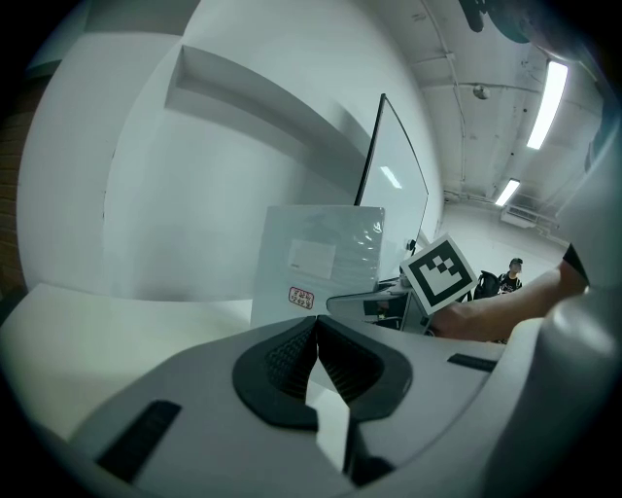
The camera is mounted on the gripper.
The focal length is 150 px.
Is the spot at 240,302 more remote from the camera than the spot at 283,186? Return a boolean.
false
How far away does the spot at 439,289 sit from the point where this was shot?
117mm
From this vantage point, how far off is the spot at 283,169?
602mm
